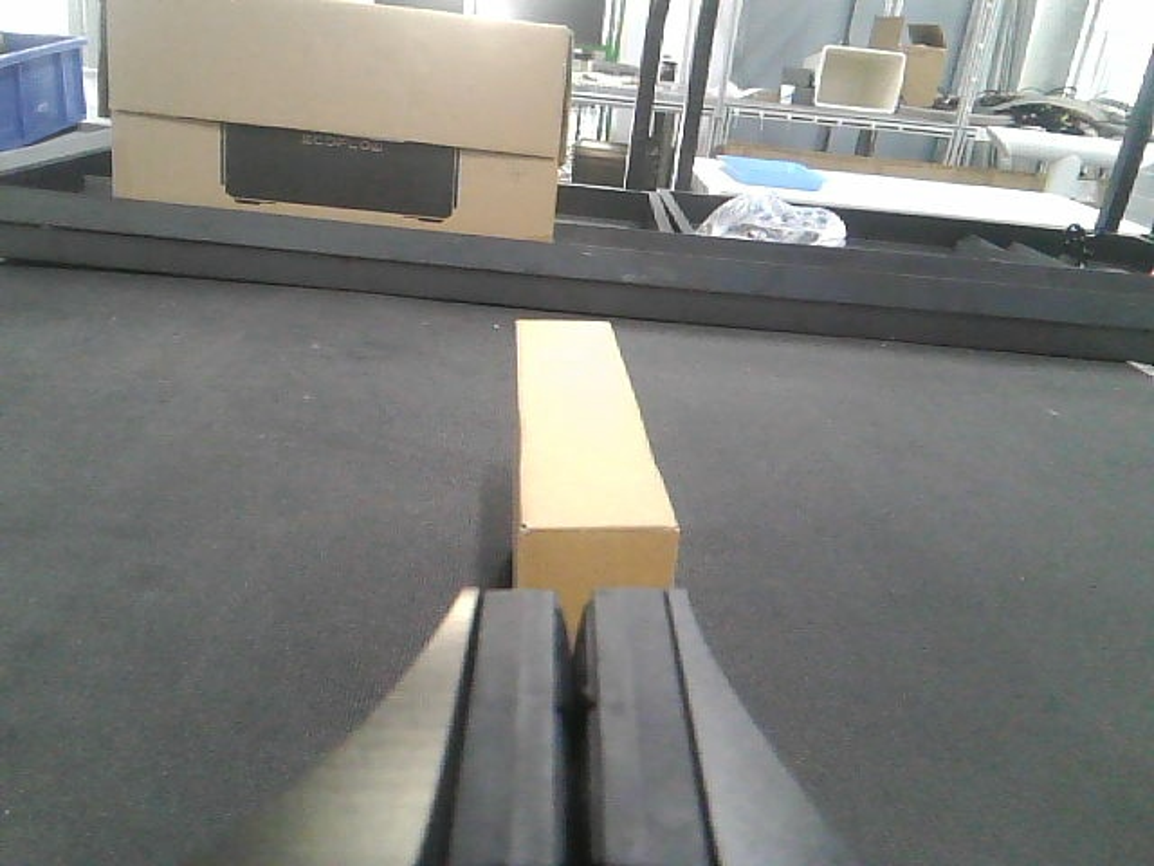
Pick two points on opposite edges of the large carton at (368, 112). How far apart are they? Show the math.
True size ~ 47.4 cm
Edge pixels: (110, 85), (561, 133)
Size in pixels = sqrt((561 - 110)**2 + (133 - 85)**2) = 454 px
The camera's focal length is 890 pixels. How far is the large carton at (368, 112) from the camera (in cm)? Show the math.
Distance = focal length * true size / size in pixels = 890 * 47.4 / 454 = 92.9 cm
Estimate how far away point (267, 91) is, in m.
0.93
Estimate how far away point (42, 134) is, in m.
1.69
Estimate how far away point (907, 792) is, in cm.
40.6
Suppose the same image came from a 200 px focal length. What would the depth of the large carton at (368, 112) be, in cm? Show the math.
Distance = focal length * true size / size in pixels = 200 * 47.4 / 454 = 20.9 cm
